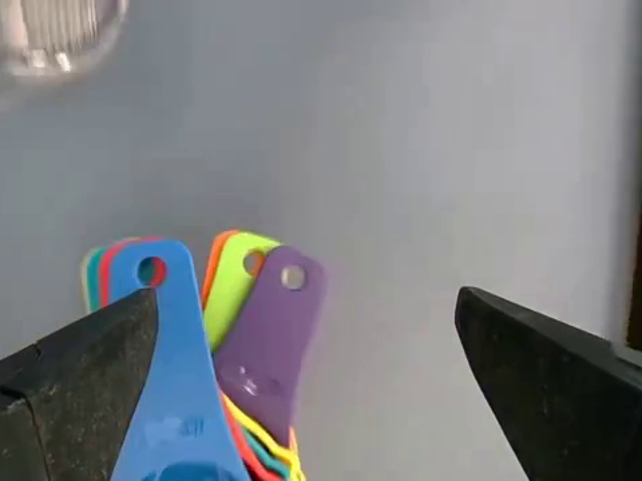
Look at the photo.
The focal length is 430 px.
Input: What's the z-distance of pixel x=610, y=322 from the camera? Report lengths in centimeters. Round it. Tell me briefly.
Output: Around 33 cm.
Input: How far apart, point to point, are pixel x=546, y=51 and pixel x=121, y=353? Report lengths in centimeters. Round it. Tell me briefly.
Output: Estimated: 29 cm.
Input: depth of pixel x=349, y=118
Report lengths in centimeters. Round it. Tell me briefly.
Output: Its depth is about 24 cm.
